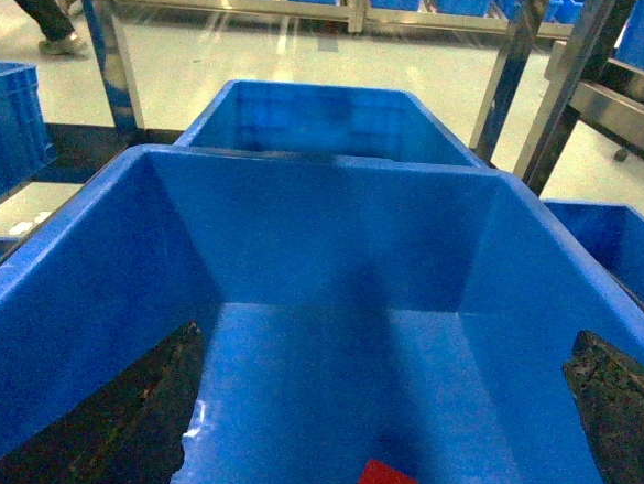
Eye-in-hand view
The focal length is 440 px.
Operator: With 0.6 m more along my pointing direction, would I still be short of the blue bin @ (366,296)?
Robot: nope
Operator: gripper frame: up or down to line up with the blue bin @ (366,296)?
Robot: down
